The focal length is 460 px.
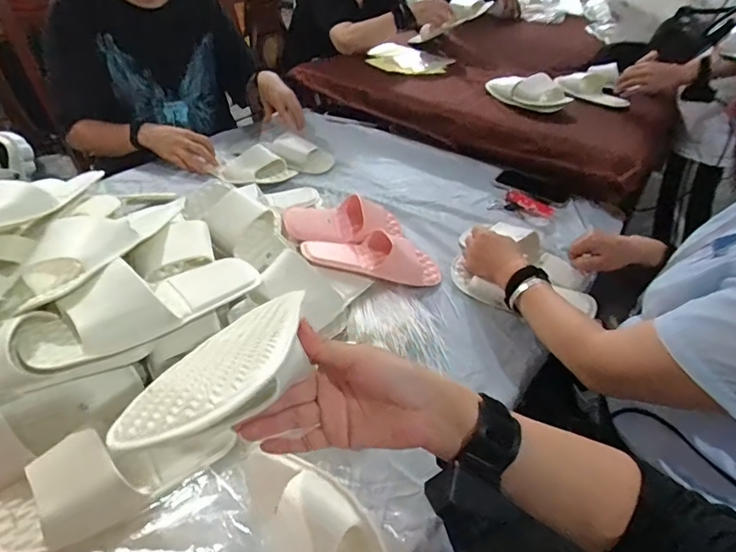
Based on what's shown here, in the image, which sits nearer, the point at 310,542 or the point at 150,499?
the point at 310,542

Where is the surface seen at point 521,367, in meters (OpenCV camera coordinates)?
(0.221, 0.131, 0.657)

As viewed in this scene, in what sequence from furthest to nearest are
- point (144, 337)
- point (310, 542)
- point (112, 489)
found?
point (144, 337) → point (112, 489) → point (310, 542)

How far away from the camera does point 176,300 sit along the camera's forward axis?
565 millimetres

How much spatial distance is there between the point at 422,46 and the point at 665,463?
130.3 centimetres

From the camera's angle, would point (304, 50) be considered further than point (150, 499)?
Yes

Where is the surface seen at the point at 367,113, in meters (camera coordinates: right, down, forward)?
(-0.002, -0.428, 1.202)

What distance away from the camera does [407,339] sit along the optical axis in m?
0.651

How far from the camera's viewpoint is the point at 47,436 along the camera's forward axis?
0.503 metres

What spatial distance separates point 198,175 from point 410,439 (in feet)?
2.835

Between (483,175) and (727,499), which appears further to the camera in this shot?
(483,175)

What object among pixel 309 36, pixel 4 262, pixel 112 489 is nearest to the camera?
pixel 112 489

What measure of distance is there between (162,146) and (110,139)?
0.150 metres

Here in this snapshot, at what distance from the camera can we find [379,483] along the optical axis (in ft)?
1.714

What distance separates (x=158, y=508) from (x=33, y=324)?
257 mm

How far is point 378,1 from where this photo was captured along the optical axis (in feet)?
4.848

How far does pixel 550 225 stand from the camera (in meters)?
0.871

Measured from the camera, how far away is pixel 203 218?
0.691 metres

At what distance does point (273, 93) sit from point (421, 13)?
0.547 m

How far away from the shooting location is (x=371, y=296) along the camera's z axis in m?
0.717

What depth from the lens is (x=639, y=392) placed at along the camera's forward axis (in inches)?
19.65

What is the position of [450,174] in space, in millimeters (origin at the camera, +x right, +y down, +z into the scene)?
(198, -242, 1091)

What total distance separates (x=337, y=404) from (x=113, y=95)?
1.028m
